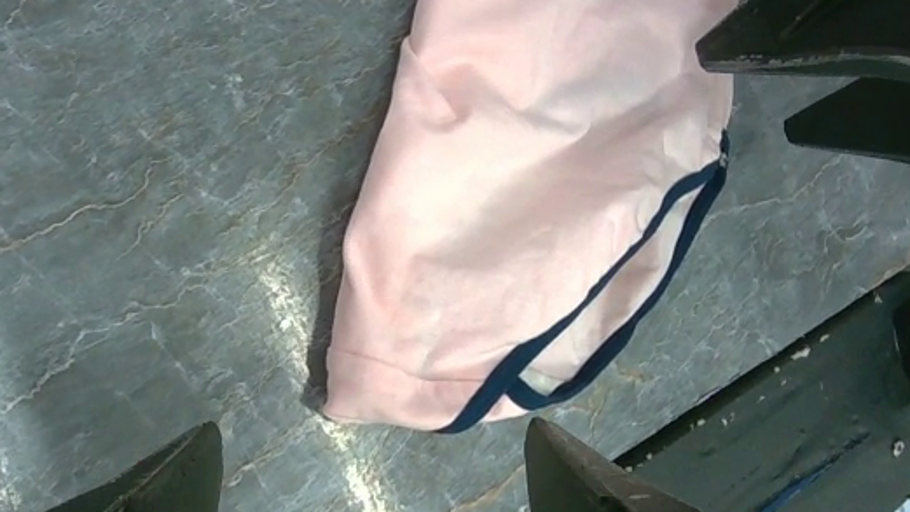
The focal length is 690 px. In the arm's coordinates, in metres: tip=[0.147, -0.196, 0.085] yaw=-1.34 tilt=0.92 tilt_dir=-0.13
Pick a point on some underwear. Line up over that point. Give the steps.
Underwear: at (542, 182)
Where the gripper would land: (275, 407)
Gap right in the picture ≈ 0.093 m
Gap up in the picture ≈ 0.076 m
Picture right, in the arm's axes = (cos(yaw), sin(yaw)) = (cos(-1.34), sin(-1.34)) = (0.229, -0.973)
Picture up, in the arm's axes = (-sin(yaw), cos(yaw)) = (0.973, 0.229)
Move = gap right × picture right + gap up × picture up = 0.093 × (0.229, -0.973) + 0.076 × (0.973, 0.229) = (0.095, -0.073) m
Target = tip + move = (0.147, -0.196) + (0.095, -0.073) = (0.242, -0.269) m
Distance to move = √(0.095² + (-0.073)²) = 0.120 m
Lined up before the move (within 0.02 m)? 0.120 ≥ 0.02, so no
